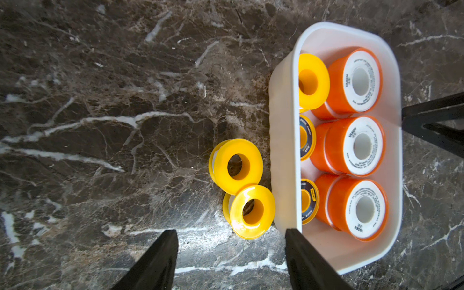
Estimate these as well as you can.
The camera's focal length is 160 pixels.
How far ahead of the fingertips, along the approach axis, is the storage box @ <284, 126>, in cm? 9.8
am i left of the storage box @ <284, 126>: yes
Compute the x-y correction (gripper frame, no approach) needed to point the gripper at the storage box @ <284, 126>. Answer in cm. right by 5.7 and up by 2.7
